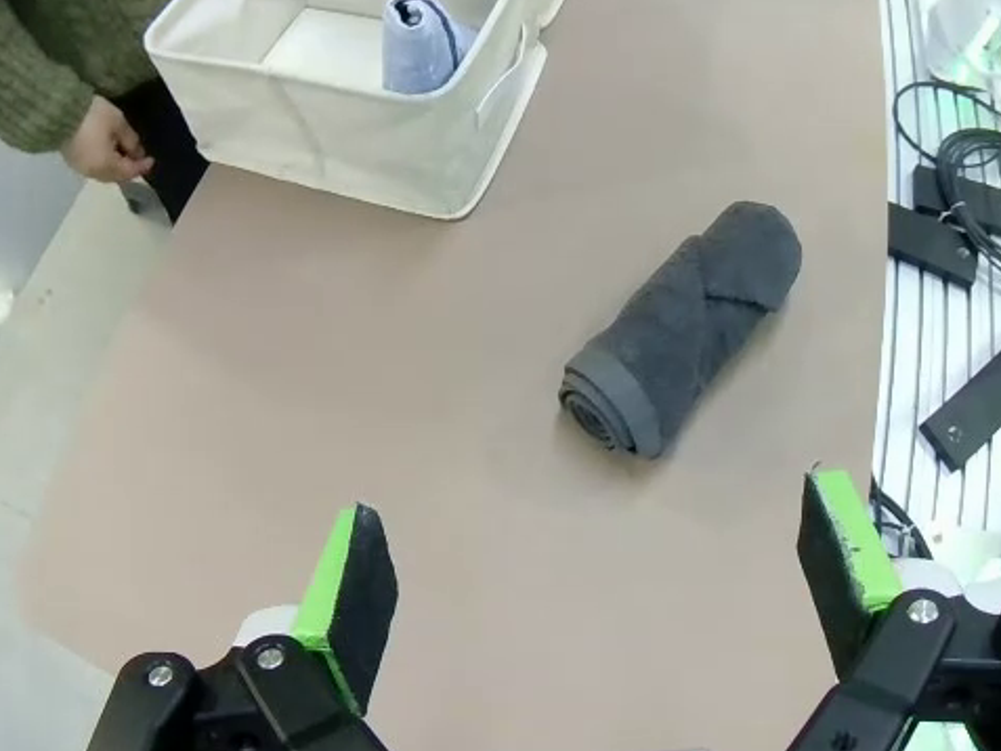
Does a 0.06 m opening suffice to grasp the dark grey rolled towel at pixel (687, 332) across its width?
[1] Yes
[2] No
2
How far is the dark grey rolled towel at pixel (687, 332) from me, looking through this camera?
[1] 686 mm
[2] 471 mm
2
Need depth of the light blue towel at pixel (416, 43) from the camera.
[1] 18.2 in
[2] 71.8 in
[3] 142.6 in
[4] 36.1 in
1
